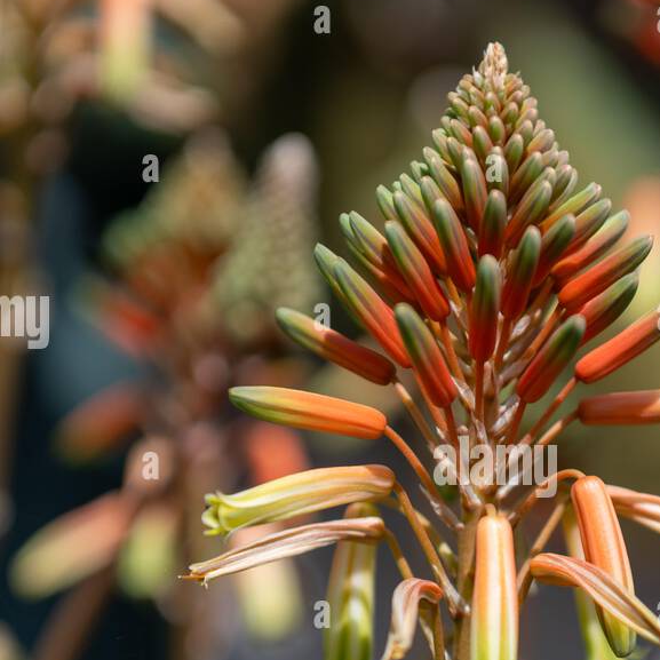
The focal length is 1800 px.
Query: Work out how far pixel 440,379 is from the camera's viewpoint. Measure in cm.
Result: The distance from the camera to pixel 440,379 is 27 centimeters.
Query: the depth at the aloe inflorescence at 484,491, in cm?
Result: The range from the camera to the aloe inflorescence at 484,491 is 27 centimeters.
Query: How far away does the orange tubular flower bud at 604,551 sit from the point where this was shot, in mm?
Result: The z-distance from the camera to the orange tubular flower bud at 604,551 is 268 millimeters.
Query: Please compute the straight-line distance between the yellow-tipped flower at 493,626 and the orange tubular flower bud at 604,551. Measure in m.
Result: Going straight from the yellow-tipped flower at 493,626 to the orange tubular flower bud at 604,551 covers 0.02 meters.
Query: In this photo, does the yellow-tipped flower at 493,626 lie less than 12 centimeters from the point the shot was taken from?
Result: no
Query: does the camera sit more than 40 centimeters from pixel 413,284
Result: no
